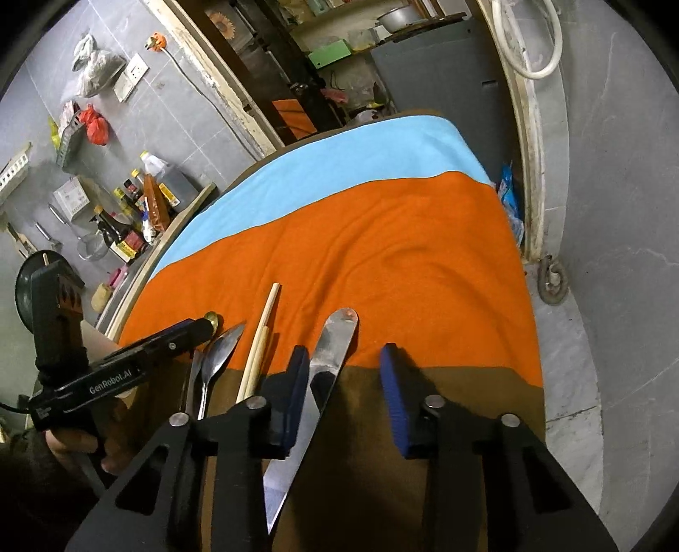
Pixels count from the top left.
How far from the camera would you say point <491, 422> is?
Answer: Around 6.7 cm.
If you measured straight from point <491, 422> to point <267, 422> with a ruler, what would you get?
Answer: Around 7.3 cm.
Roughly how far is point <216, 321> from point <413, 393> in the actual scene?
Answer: Around 16.8 cm.
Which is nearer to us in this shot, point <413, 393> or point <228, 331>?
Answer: Point <413, 393>.
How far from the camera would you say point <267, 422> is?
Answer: Around 7.4 cm.
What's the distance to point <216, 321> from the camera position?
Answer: Around 19.3 cm.
